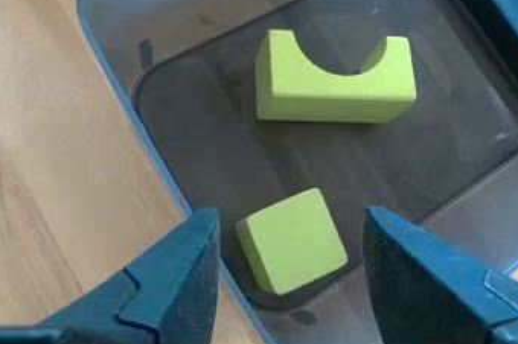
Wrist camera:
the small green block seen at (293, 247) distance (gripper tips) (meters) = 0.072
